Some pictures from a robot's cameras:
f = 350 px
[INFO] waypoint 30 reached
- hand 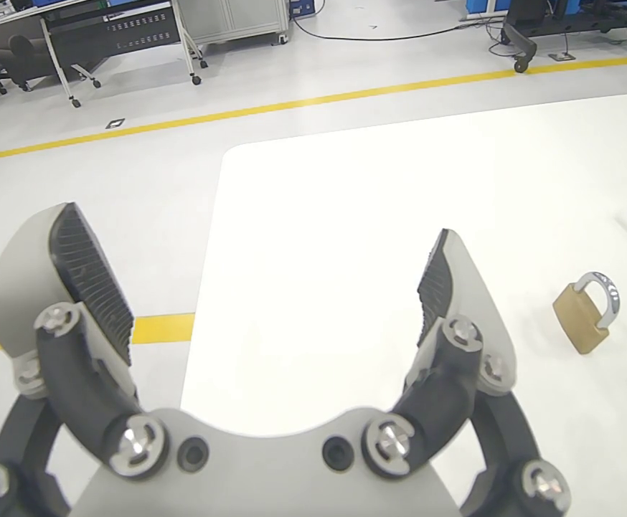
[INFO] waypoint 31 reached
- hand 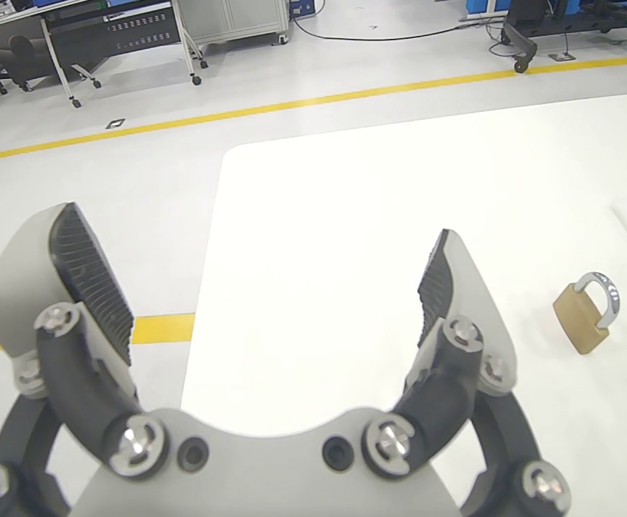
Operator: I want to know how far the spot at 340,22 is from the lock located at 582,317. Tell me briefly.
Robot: That's roughly 3496 millimeters.
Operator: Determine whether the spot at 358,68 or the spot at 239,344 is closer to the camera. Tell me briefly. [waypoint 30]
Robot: That would be the spot at 239,344.
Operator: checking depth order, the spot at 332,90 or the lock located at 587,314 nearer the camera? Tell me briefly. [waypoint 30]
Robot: That would be the lock located at 587,314.
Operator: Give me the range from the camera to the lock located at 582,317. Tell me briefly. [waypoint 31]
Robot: Approximately 274 millimeters.
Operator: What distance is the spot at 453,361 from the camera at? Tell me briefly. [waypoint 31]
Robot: The camera is 84 millimeters from the spot at 453,361.
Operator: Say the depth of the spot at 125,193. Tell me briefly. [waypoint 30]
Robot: I'd estimate 1603 millimeters.
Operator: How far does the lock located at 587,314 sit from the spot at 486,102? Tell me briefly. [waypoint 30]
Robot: The distance is about 1929 millimeters.
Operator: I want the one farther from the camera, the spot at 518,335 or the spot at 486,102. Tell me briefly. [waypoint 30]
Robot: The spot at 486,102 sits farther back.
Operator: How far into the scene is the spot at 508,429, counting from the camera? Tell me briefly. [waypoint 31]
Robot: About 83 millimeters from the camera.
